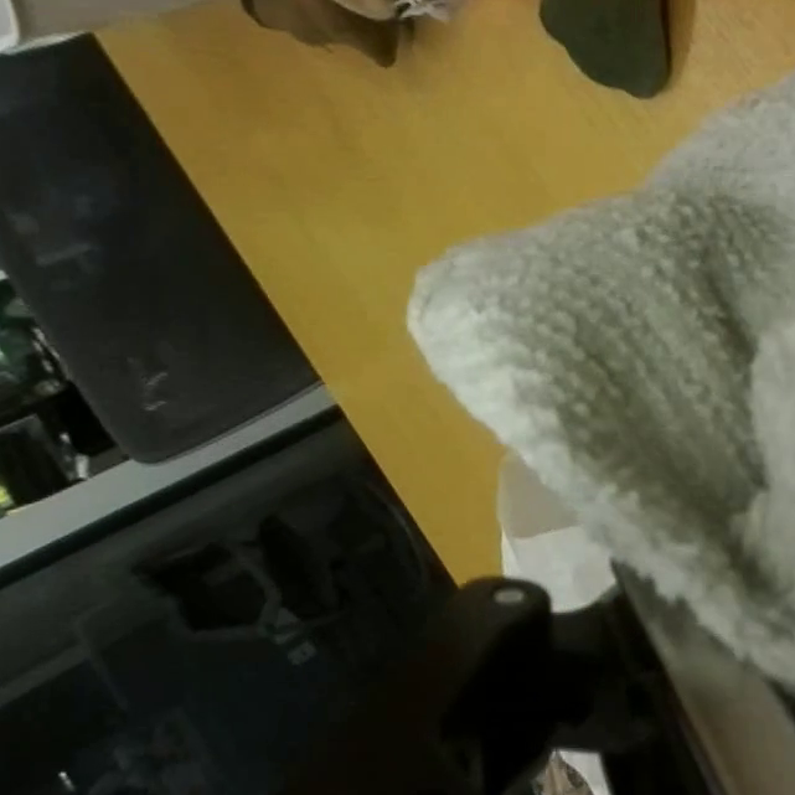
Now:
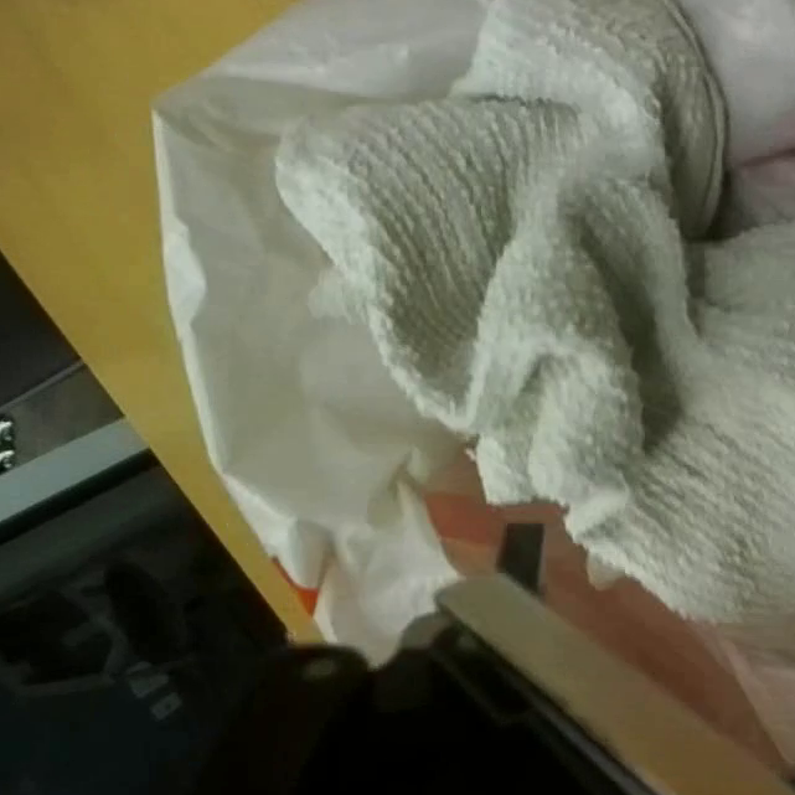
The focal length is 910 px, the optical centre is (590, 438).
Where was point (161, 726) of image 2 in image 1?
[295, 676]
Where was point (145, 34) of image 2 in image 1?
[460, 135]
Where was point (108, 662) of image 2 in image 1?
[262, 615]
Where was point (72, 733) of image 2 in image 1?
[220, 673]
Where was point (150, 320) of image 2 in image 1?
[405, 366]
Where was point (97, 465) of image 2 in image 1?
[260, 430]
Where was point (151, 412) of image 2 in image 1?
[388, 440]
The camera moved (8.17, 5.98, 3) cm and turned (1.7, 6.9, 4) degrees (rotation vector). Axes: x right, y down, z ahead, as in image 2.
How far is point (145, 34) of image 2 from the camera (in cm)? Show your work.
Match in image 1: (460, 135)
Lens distortion: small
Without the rotation = (460, 135) rotated by (-1.7, -6.9, -4) degrees = (327, 171)
Shift in x = 327 - 145 = 182 px
Pixels from centre = 327 - 590 = -263 px
Depth = (focal length · move right - pixels from centre · move ahead) / shift = (910 · 8.17 - (-263) · 3) / 182 = (7434.7 - (-789)) / 182 = 8223.7 / 182 = 45.2 cm
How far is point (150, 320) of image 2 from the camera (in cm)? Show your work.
Match in image 1: (405, 366)
Lens distortion: small
Without the rotation = (405, 366) rotated by (-1.7, -6.9, -4) degrees = (284, 409)
Shift in x = 284 - 150 = 134 px
Pixels from centre = 284 - 590 = -306 px
Depth = (focal length · move right - pixels from centre · move ahead) / shift = (910 · 8.17 - (-306) · 3) / 134 = (7434.7 - (-918)) / 134 = 8352.7 / 134 = 62.3 cm
